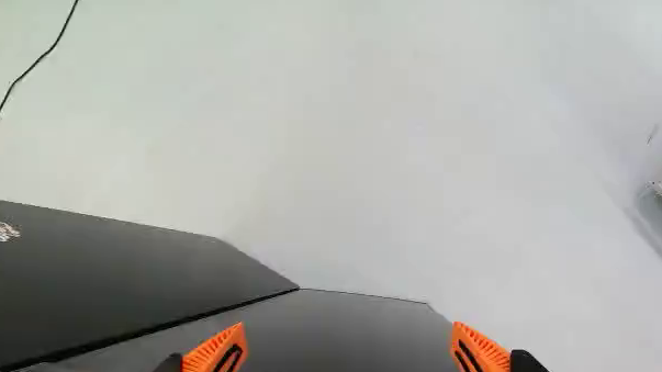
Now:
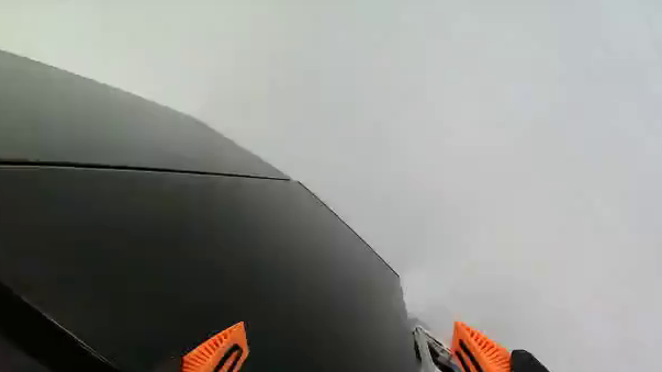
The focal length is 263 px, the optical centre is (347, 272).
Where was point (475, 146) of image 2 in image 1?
[454, 258]
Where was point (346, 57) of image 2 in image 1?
[343, 196]
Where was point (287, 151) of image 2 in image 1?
[295, 265]
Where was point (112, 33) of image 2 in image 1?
[162, 178]
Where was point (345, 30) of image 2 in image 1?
[342, 178]
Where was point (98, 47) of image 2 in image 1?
[149, 188]
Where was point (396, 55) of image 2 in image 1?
[382, 194]
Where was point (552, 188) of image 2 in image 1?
[527, 290]
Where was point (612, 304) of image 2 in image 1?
out of view
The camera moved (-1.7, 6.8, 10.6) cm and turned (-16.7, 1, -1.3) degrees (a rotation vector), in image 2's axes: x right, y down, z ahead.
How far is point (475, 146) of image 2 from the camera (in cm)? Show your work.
Match in image 1: (454, 258)
Lens distortion: small
Without the rotation = (454, 258) rotated by (16.7, -1, 1.3) degrees = (456, 181)
Shift in y = 181 − 146 = 35 px
Pixels from centre = 181 − 272 = -91 px
Depth = (focal length × move down − pixels from centre × move ahead) / shift = (263 × 6.8 − (-91) × 10.6) / 35 = (1788.4 − (-964.6)) / 35 = 2753 / 35 = 78.7 cm
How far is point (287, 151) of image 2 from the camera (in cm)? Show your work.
Match in image 1: (295, 265)
Lens distortion: small
Without the rotation = (295, 265) rotated by (16.7, -1, 1.3) degrees = (288, 184)
Shift in y = 184 − 151 = 33 px
Pixels from centre = 184 − 272 = -88 px
Depth = (focal length × move down − pixels from centre × move ahead) / shift = (263 × 6.8 − (-88) × 10.6) / 33 = (1788.4 − (-932.8)) / 33 = 2721.2 / 33 = 82.5 cm
